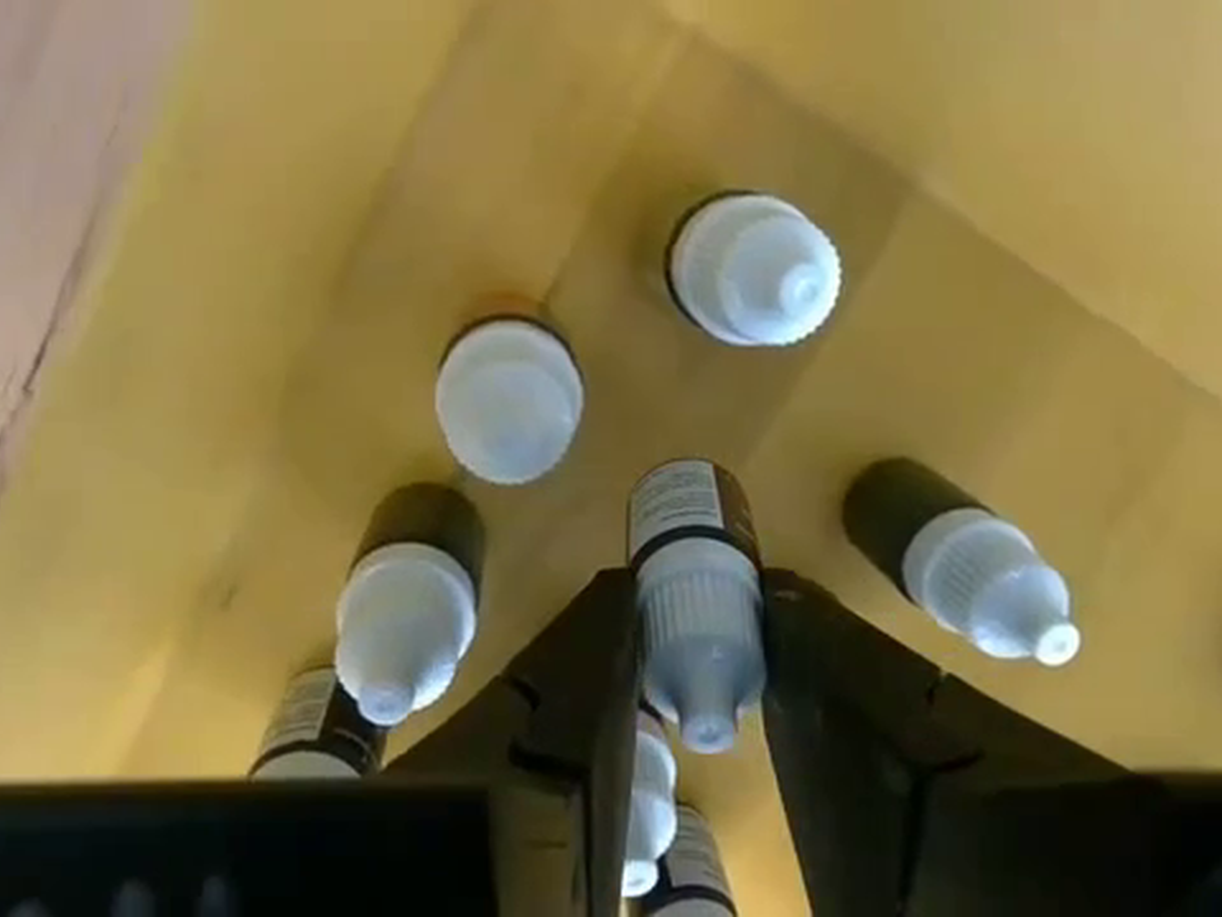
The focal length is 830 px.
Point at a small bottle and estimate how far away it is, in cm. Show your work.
Location: (958, 559)
Edge pixels: (929, 612), (1002, 520)
Size in pixels = √((1002 − 929)² + (612 − 520)²) = 117 px
Real size ≈ 1.6 cm
Depth = focal length × real size / size in pixels = 830 × 1.6 / 117 = 11.4 cm
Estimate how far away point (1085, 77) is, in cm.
12.9
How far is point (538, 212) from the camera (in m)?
0.123
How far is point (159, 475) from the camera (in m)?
0.128
